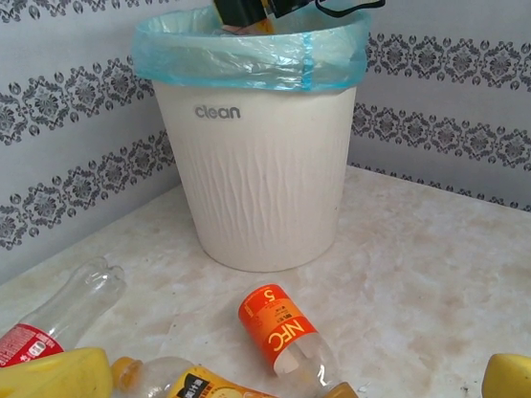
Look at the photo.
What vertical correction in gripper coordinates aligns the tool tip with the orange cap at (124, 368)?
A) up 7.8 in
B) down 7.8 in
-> B
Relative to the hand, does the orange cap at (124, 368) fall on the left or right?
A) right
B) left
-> B
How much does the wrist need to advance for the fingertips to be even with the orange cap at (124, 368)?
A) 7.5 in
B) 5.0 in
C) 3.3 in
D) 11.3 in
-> A
